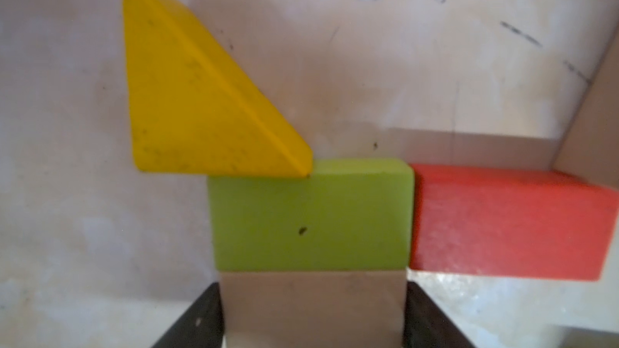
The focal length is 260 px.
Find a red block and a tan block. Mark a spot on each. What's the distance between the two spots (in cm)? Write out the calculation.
Red block: at (509, 223), depth ≈ 7.6 cm
Tan block: at (288, 311), depth ≈ 8.4 cm
Difference across the image ≈ 7.2 cm
Depth difference = 8.4 − 7.6 = 0.8 cm
Total distance = √(difference across the image² + depth difference²) = √(7.2² + 0.8²) = 7.2 cm
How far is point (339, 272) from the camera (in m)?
0.081
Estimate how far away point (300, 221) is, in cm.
7.7
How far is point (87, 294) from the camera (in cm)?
10.1
